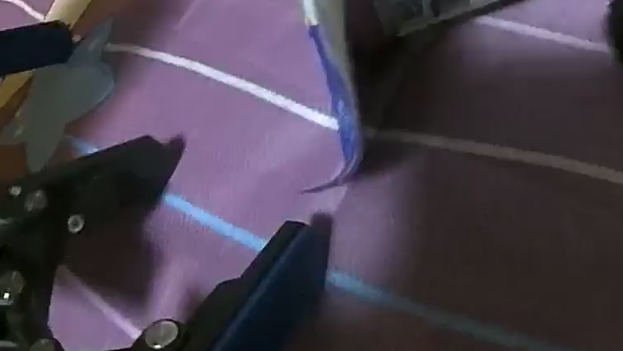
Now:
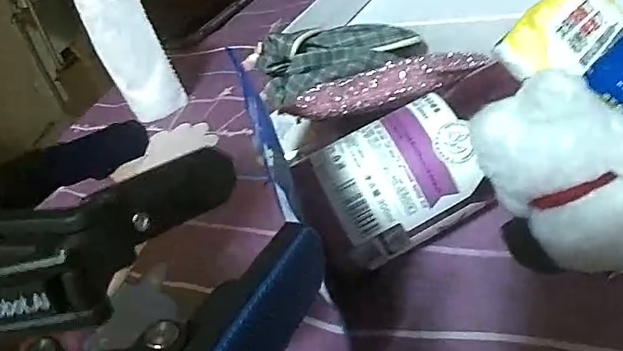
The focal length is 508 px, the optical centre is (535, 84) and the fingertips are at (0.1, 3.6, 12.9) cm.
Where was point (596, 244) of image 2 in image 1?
out of view
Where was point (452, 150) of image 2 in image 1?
out of view
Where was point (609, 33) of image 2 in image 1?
out of view
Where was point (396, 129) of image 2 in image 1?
out of view
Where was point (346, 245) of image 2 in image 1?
out of view
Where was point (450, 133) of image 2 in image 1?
out of view
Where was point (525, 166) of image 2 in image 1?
out of view
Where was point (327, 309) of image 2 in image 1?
[327, 92]
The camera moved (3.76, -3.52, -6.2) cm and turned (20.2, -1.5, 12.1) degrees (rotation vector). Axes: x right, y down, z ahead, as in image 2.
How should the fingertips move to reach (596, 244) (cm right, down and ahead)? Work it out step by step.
In image 1: out of view, so can't triangulate
Depth by eye ≈ 17.4 cm
Right of the camera ≈ 2.2 cm
Down from the camera ≈ 5.7 cm
Offset = (right, down, depth) − fingertips = (2.2, 5.7, 17.4) − (0.1, 3.6, 12.9) = (2.1, 2.1, 4.5) cm
If I closed now, would that point be between the fingertips? no
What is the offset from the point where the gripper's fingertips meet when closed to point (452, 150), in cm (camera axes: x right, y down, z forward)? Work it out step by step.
In image 1: out of view, so can't triangulate
Depth by eye ≈ 20.0 cm
Right of the camera = (x − centre x) × depth ÷ focal length = (452 − 535) × 20.0 ÷ 508 = -3.3 cm
Down from the camera = (y − centre y) × depth ÷ focal length = (150 − 84) × 20.0 ÷ 508 = 2.6 cm
Offset = (right, down, depth) − fingertips = (-3.3, 2.6, 20.0) − (0.1, 3.6, 12.9) = (-3.4, -1.0, 7.1) cm
If I closed now, would that point be between the fingertips? no
